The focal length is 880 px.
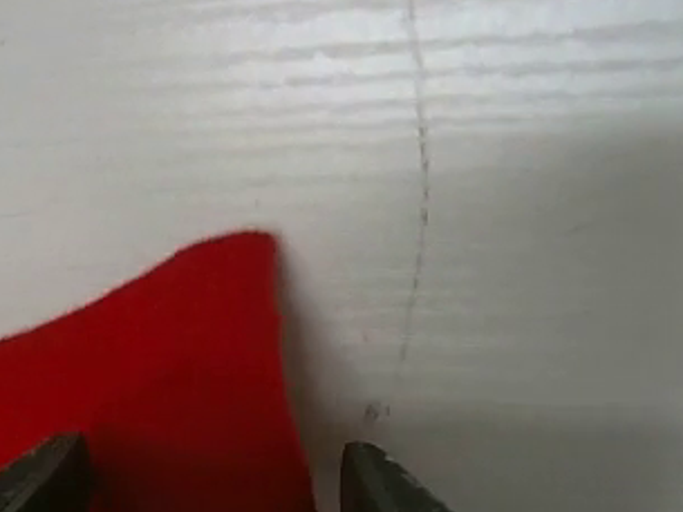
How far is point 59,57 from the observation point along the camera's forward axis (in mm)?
155

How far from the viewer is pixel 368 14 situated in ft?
0.466

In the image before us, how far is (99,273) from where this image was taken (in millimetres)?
158

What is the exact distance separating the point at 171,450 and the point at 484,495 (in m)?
0.055

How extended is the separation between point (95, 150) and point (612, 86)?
0.280ft

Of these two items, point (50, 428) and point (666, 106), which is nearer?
point (666, 106)

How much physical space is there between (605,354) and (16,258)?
10.5cm

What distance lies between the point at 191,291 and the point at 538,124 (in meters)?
0.062

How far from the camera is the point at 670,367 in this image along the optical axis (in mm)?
136

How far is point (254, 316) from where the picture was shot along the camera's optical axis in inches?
5.82

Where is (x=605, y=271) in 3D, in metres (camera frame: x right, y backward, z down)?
(0.039, -0.137, 0.003)

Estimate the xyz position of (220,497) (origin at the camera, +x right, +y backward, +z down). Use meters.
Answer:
(-0.021, -0.151, 0.043)

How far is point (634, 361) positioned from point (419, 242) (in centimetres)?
3.7

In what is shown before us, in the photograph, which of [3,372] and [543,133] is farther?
[3,372]

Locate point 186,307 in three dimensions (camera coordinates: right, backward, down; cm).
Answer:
(-2.7, -15.1, 0.9)

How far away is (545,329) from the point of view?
5.52 inches

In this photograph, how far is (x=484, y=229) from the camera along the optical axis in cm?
14.1

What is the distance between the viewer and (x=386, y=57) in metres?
0.142

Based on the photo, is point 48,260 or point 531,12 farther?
point 48,260

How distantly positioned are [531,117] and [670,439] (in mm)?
53

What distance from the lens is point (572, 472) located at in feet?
0.464
